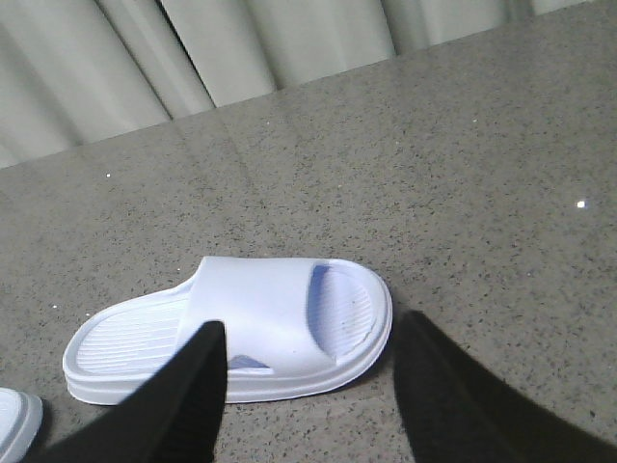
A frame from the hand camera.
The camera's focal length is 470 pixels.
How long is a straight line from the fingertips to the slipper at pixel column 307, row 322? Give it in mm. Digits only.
161

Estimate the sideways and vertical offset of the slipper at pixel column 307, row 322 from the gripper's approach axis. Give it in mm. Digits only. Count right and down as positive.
(-2, 82)

